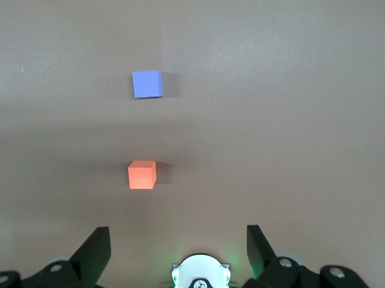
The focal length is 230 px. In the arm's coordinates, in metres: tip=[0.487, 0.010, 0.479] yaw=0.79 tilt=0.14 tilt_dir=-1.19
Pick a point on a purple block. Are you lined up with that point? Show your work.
Purple block: at (146, 85)
Where the gripper would land: (197, 123)
Error right in the image ≈ -0.118 m
Error up in the image ≈ 0.104 m
Image right, in the arm's axes = (cos(yaw), sin(yaw)) = (cos(0.79), sin(0.79)) = (0.704, 0.710)
Image up, in the arm's axes = (-sin(yaw), cos(yaw)) = (-0.710, 0.704)
Move = error right × image right + error up × image up = -0.118 × (0.704, 0.710) + 0.104 × (-0.710, 0.704) = (-0.157, -0.011) m
New position = tip + move = (0.487, 0.010) + (-0.157, -0.011) = (0.330, -0.001) m
Length of the move = √((-0.157)² + (-0.011)²) = 0.157 m
Lined up (within 0.02 m)? 0.157 ≥ 0.02, so no
